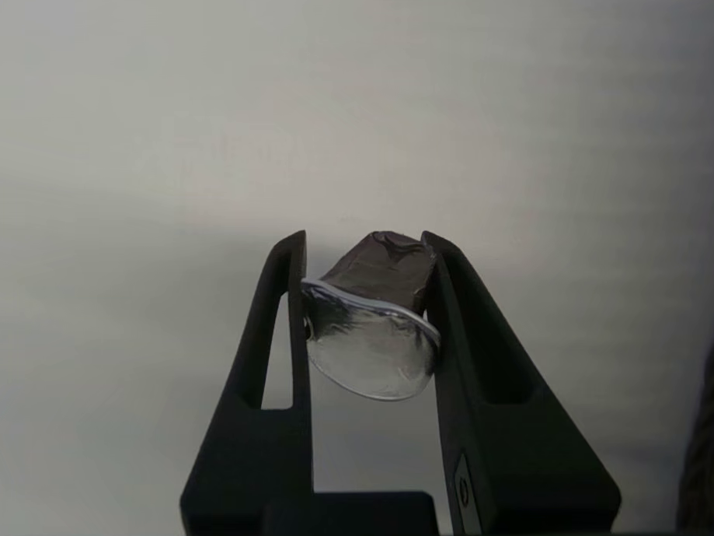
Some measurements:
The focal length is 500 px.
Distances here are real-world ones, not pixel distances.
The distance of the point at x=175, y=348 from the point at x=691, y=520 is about 18 cm.
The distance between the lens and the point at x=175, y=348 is 17 cm.
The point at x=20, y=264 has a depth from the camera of 17 cm.
